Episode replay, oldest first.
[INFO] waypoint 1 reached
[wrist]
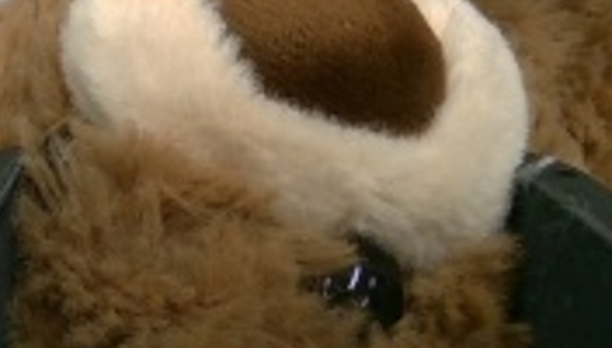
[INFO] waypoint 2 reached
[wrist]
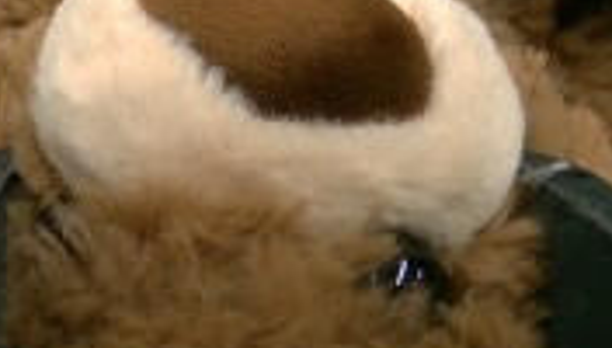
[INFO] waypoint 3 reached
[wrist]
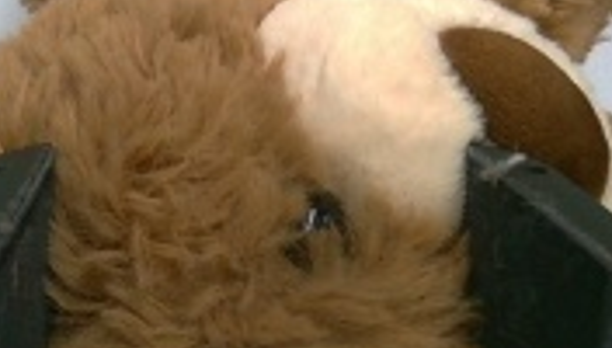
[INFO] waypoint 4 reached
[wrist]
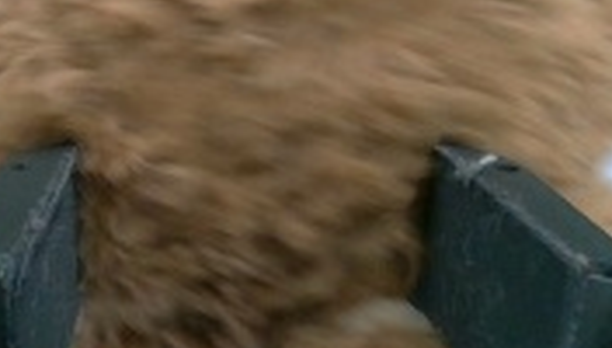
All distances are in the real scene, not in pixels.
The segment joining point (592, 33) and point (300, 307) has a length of 5.1 cm.
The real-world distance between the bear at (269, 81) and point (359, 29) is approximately 1.3 cm.
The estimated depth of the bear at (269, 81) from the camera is 9.6 cm.
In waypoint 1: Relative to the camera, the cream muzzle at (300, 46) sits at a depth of 9.1 cm.
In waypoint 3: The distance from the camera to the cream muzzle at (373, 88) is 9.5 cm.
